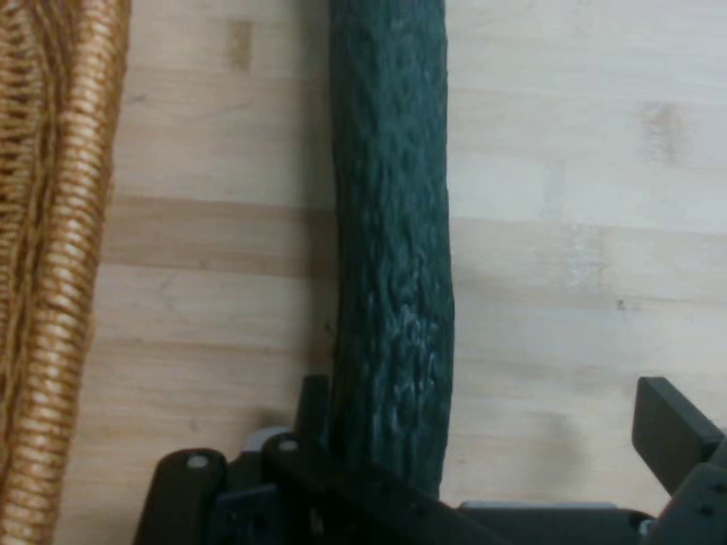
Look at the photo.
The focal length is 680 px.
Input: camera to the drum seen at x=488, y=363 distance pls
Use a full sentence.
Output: I'd need a view that shows the drum, and this one doesn't.
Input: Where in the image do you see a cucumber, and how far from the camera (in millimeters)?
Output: x=392, y=261, 168 millimetres
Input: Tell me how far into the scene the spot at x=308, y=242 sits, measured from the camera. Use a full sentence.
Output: Along the camera's viewing axis, the spot at x=308, y=242 is 230 millimetres out.
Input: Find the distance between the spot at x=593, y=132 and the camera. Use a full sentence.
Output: Looking through the camera, the spot at x=593, y=132 is about 245 millimetres away.
